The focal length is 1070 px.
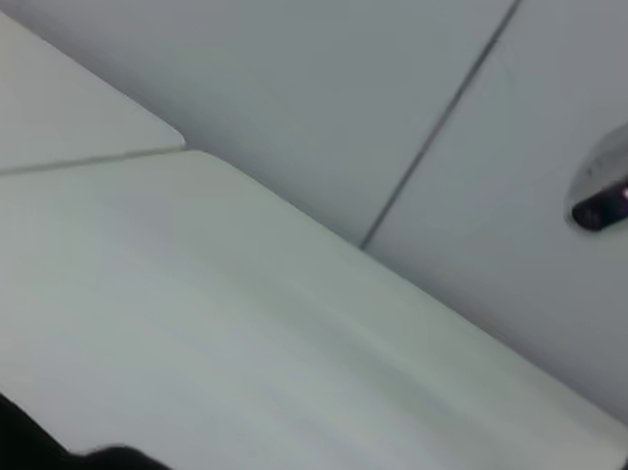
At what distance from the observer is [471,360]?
2.549 ft

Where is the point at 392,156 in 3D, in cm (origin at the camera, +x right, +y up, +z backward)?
(6.3, 6.4, -88.1)

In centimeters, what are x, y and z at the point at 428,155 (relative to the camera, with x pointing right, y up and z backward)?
(9.2, 6.4, -87.2)

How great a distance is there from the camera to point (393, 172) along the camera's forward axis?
88.2cm

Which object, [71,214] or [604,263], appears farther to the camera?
[604,263]

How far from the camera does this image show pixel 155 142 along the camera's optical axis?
2.746 feet

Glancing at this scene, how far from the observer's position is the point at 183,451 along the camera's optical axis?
46.6cm

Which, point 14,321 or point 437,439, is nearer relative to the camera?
point 14,321

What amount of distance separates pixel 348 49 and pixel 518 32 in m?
0.134

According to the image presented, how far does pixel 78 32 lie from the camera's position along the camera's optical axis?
0.945m

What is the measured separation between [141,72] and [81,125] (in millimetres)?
164

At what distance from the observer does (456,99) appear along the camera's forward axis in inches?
33.78

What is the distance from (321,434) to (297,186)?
383 millimetres

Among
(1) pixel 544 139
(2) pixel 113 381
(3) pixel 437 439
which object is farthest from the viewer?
(1) pixel 544 139

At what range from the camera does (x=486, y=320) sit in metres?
0.875

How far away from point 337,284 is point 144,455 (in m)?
0.365

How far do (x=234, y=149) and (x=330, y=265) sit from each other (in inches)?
6.78

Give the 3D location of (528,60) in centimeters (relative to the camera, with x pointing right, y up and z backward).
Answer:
(16.3, 13.3, -83.7)

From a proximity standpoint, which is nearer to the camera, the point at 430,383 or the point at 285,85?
the point at 430,383

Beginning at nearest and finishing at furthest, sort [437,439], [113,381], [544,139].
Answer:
[113,381] → [437,439] → [544,139]

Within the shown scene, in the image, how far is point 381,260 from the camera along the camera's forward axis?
895mm

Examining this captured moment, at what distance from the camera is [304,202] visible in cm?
90.8

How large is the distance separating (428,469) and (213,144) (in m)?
0.424
